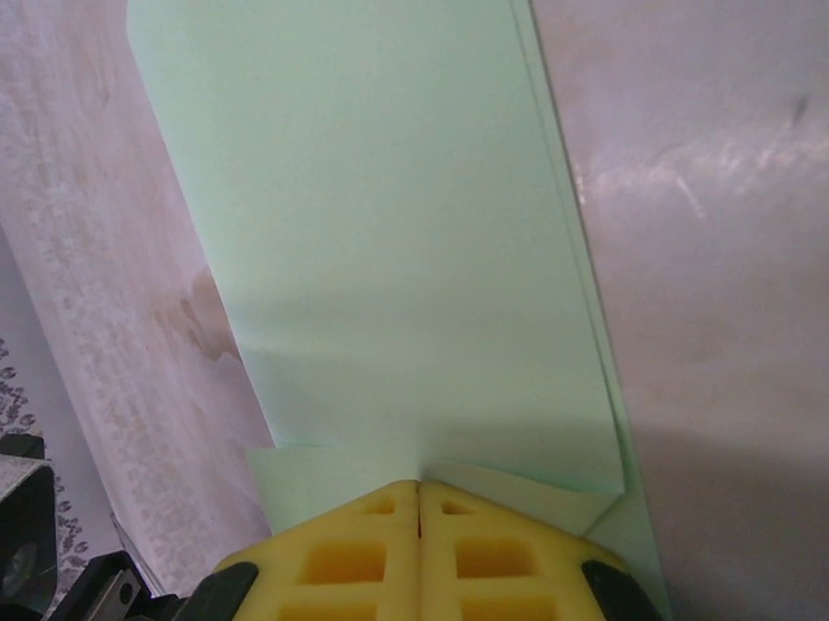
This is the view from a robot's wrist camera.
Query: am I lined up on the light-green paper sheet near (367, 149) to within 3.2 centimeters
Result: Nope.
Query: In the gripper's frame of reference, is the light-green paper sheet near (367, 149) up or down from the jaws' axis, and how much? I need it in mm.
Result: Up 62 millimeters.
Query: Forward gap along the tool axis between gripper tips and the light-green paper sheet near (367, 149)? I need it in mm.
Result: 10 millimeters.
